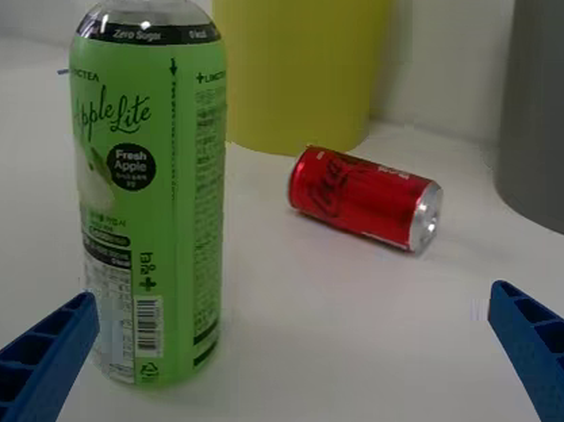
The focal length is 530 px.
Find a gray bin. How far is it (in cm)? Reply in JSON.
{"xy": [560, 118], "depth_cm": 39.6}
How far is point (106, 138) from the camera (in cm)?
21.1
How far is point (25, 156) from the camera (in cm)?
48.3
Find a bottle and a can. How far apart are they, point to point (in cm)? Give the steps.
Bottle: at (148, 85), depth ~ 20.0 cm
Can: at (340, 191), depth ~ 37.9 cm
Offset in the image plane ~ 10.3 cm
Depth offset = 37.9 - 20.0 = 17.9 cm
Total distance = sqrt(offset in the image plane**2 + depth offset**2) = sqrt(10.3**2 + 17.9**2) = 20.7 cm
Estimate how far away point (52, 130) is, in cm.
54.4
